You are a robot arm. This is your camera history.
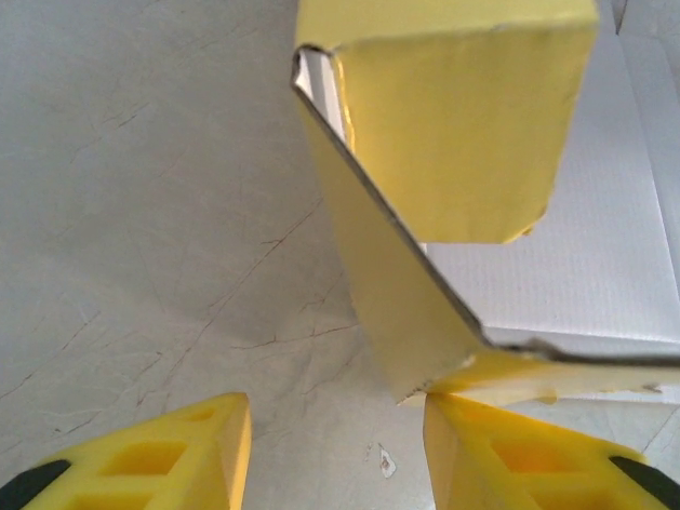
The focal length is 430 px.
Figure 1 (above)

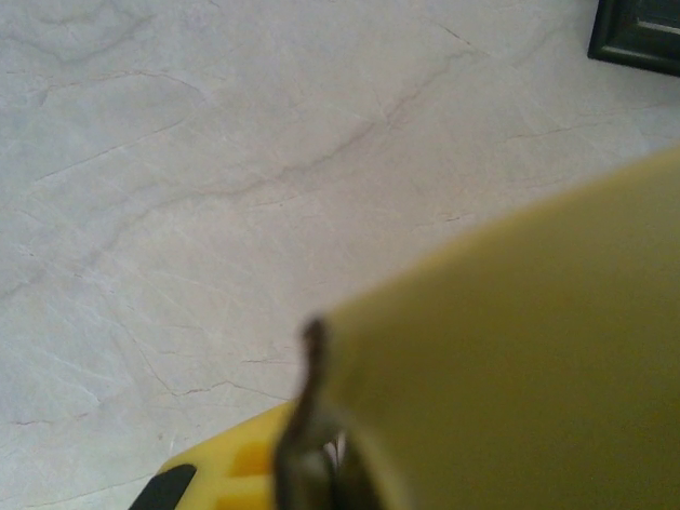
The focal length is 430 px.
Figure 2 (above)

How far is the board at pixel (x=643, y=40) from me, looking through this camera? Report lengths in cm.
23.9 centimetres.
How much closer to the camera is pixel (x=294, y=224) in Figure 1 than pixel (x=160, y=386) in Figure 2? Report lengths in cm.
9.0 centimetres.
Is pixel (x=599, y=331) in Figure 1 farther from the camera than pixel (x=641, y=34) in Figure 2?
No.
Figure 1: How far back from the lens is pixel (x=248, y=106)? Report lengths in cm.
18.6 centimetres.
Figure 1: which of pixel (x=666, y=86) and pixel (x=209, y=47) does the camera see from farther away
Pixel (x=666, y=86).
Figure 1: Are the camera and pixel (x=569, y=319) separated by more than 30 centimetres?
No.
